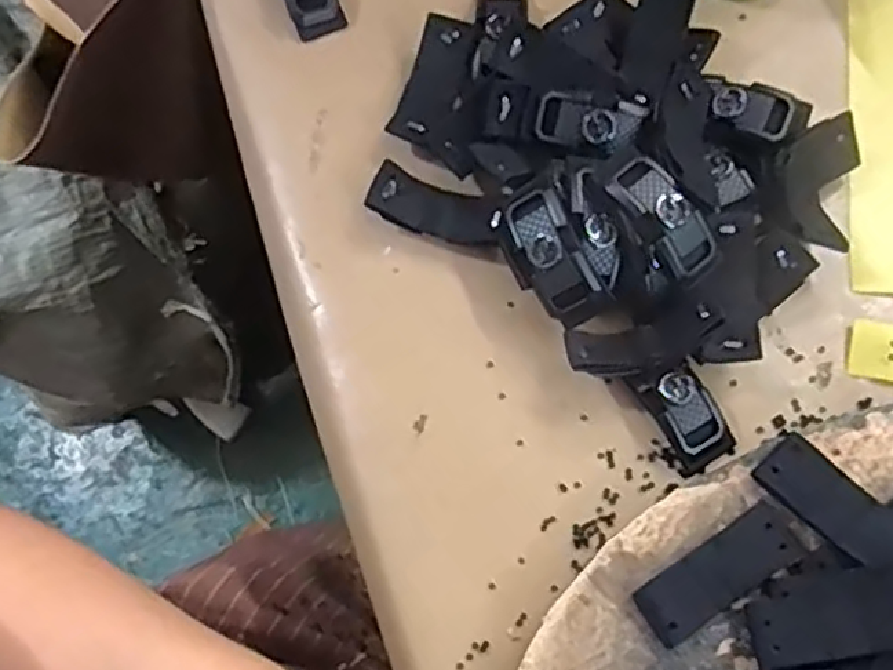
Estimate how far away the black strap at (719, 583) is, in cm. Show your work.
Endpoints: (647, 624), (788, 524)
Real span ≈ 6.8 cm
Apparent span = √((788 - 647)² + (624 - 524)²) = 173 px
Focal length ≈ 830 px
Depth = focal length × real span / apparent span = 830 × 6.8 / 173 = 32.6 cm
